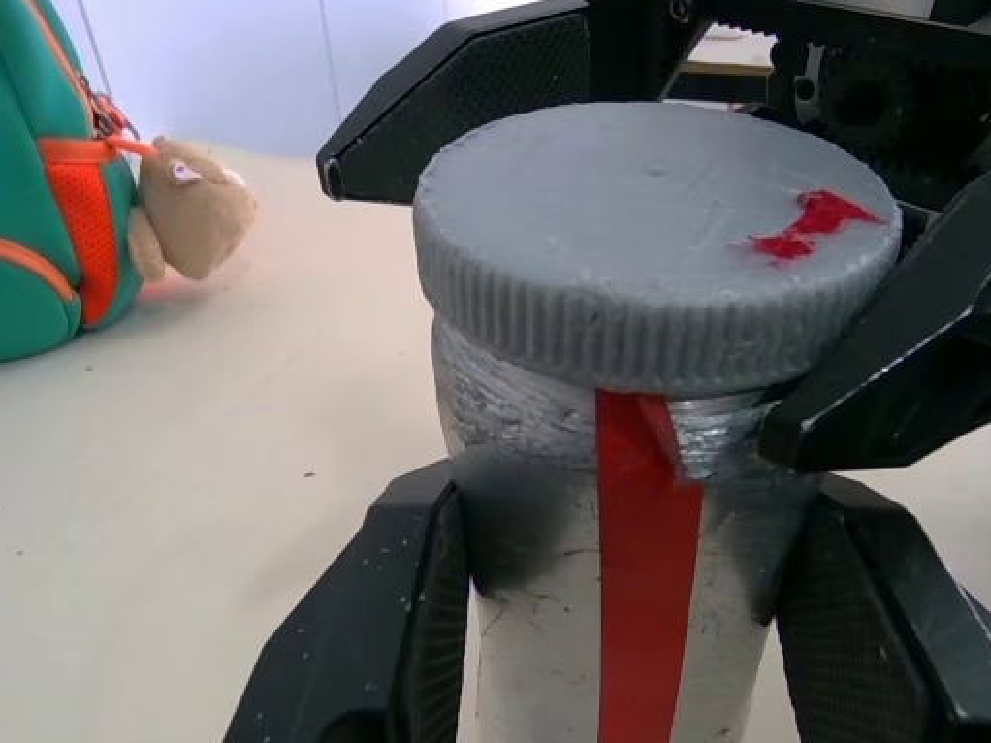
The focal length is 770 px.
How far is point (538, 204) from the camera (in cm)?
7.1
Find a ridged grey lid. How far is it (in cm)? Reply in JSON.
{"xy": [584, 233], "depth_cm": 6.6}
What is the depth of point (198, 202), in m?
0.419
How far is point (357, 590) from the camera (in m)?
0.069
